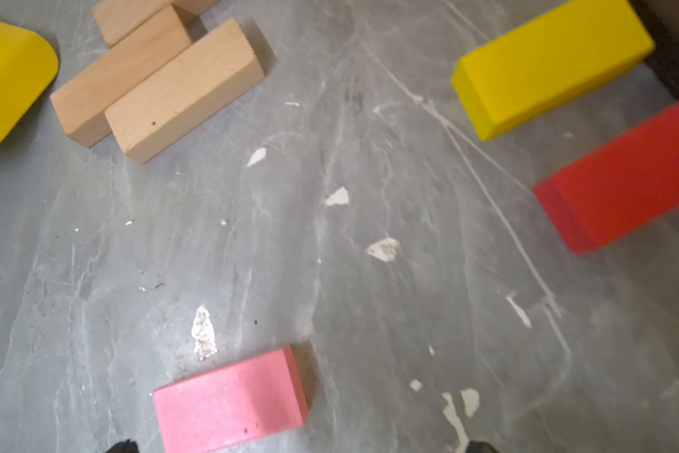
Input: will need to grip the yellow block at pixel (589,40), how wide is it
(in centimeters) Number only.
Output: 3.2
